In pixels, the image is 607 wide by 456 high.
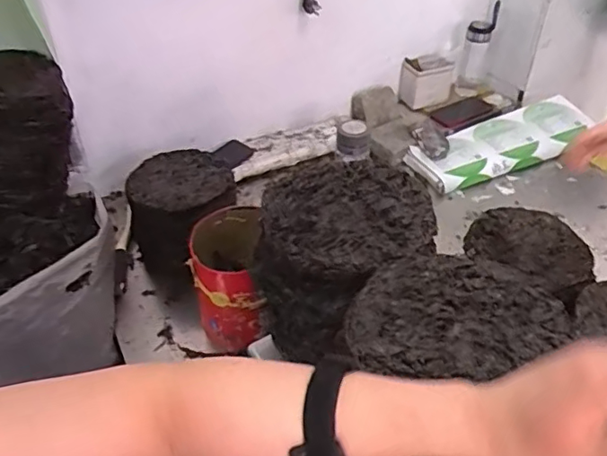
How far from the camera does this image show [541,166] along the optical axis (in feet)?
4.25

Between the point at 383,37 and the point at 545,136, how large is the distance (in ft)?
1.48

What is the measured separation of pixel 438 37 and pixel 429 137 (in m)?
0.29

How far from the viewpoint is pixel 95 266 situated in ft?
3.01

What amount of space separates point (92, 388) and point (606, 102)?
169.1cm

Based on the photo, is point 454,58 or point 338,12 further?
point 454,58

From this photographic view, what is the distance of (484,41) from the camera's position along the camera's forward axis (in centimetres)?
136.1

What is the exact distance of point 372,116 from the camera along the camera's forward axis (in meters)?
1.37

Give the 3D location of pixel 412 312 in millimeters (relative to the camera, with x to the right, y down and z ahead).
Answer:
(99, 77, 508)

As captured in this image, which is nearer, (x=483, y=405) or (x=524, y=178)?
(x=483, y=405)

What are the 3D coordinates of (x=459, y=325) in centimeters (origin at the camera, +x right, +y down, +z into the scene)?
(13.8, 8.6, 49.4)

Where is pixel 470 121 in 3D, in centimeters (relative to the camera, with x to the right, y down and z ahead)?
(41.3, -26.4, 138.5)

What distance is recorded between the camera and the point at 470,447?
0.32m

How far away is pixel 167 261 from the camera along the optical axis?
1.00m

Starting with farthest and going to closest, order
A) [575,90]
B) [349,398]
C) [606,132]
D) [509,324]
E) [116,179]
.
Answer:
[575,90]
[116,179]
[606,132]
[509,324]
[349,398]

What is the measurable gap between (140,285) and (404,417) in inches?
30.92

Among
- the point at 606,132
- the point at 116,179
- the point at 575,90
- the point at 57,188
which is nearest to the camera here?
the point at 606,132

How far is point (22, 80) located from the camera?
0.92 metres

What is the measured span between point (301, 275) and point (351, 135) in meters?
0.61

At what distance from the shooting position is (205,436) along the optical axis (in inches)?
13.69

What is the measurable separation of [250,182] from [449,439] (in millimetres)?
974

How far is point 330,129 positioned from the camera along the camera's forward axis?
133.8 cm

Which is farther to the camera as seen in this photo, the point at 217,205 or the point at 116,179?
the point at 116,179
